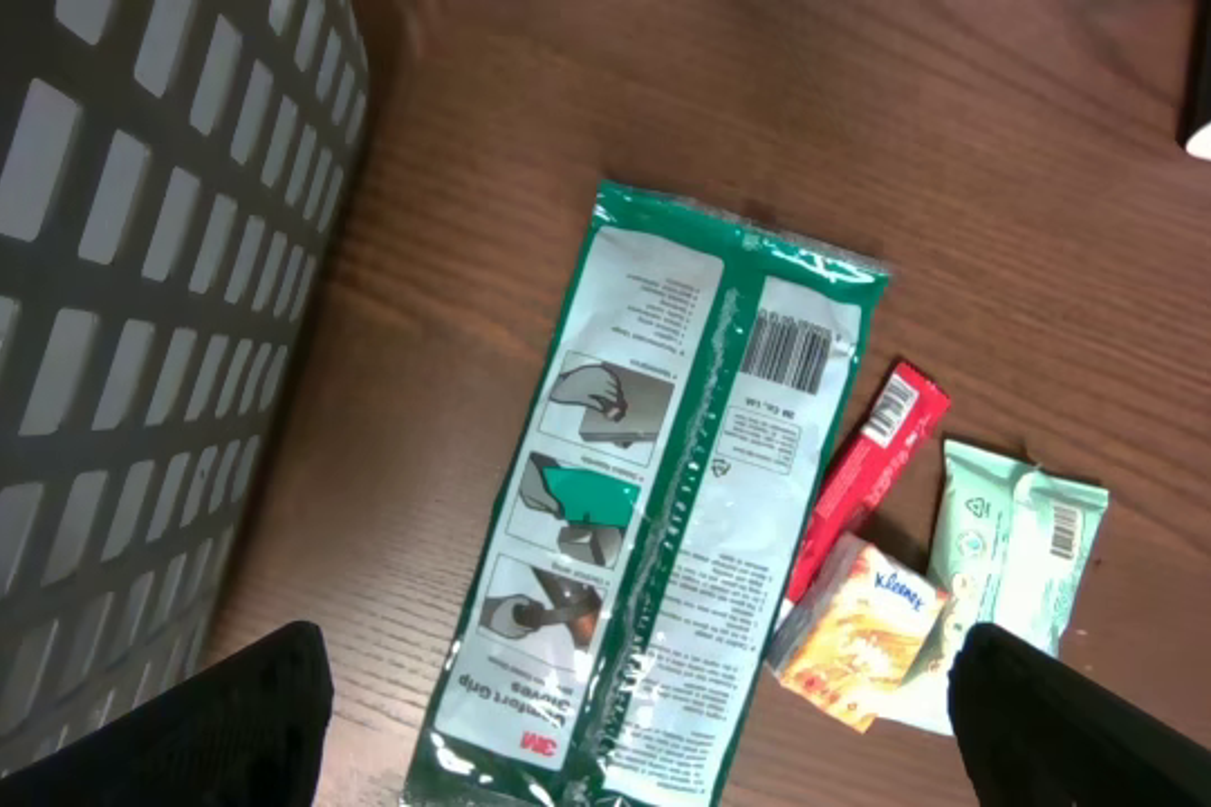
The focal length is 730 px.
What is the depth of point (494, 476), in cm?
33.6
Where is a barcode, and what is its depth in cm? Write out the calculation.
Pixel: (790, 348)
Opposite edges: (751, 339), (824, 363)
Apparent size = sqrt((824 - 751)**2 + (363 - 339)**2) = 77 px
Actual size ~ 3.4 cm
Depth = focal length * actual size / apparent size = 730 * 3.4 / 77 = 32.2 cm
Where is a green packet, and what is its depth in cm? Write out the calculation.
Pixel: (590, 702)
Opposite edges: (503, 488), (785, 579)
Apparent size = sqrt((785 - 503)**2 + (579 - 488)**2) = 296 px
Actual size ~ 13.1 cm
Depth = focal length * actual size / apparent size = 730 * 13.1 / 296 = 32.3 cm
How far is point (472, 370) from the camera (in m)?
0.335
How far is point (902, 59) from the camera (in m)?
0.354
